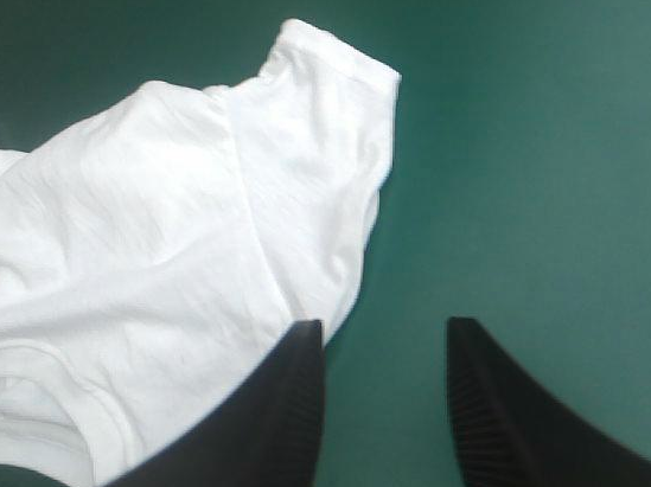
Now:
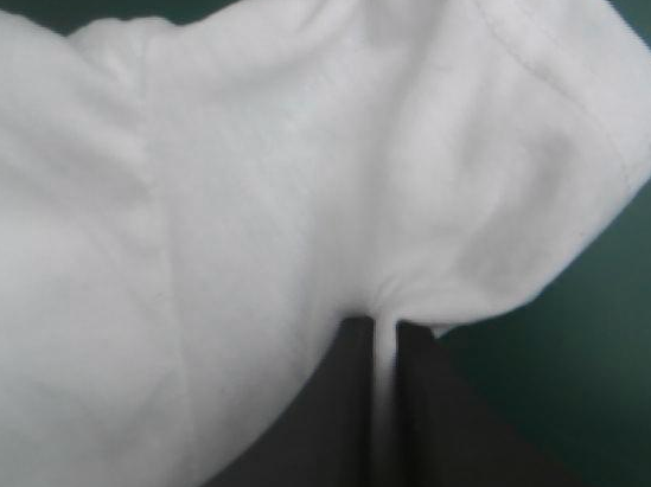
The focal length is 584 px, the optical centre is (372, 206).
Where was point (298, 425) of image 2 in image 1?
on the gripper
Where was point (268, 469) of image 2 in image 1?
on the gripper
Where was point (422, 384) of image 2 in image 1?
on the gripper
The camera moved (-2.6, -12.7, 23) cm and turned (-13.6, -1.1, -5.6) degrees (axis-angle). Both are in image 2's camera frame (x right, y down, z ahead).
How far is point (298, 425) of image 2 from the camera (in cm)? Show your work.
Same point in image 1: it moves with the camera, so can't triangulate
Depth ≈ 8.0 cm
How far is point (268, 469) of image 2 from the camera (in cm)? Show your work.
Same point in image 1: it moves with the camera, so can't triangulate
Depth ≈ 6.9 cm
